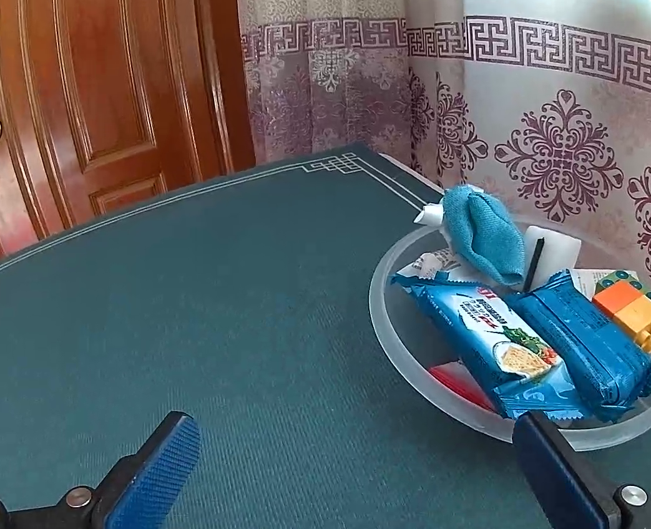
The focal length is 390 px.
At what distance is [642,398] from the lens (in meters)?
0.144

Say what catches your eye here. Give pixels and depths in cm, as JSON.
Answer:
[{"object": "translucent bowl", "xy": [387, 314], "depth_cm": 22.2}, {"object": "folded blue cloth", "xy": [481, 232], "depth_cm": 20.5}, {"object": "green table mat", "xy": [231, 314], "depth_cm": 29.3}, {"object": "wooden door", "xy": [75, 52], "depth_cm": 61.7}]

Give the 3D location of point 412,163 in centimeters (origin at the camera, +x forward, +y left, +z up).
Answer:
(62.3, -14.4, 17.2)

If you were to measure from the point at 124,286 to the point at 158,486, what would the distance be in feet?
0.996

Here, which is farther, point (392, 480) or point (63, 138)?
point (63, 138)

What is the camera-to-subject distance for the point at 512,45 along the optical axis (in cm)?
29.0

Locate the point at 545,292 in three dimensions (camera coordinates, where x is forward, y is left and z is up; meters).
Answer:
(0.196, -0.126, -0.014)

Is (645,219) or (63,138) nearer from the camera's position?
(645,219)

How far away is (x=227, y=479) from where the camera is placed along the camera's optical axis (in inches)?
7.02

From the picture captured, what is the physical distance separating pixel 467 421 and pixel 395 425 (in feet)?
0.164

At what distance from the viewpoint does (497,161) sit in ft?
1.186

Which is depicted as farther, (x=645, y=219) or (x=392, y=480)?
(x=645, y=219)

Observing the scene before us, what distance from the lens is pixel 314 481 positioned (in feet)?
0.572

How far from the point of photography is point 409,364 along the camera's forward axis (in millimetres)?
190

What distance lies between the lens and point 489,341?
16.9 centimetres

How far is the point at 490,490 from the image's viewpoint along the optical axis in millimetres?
155

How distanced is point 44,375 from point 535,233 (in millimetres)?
386

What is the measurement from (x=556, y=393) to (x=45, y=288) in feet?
1.583
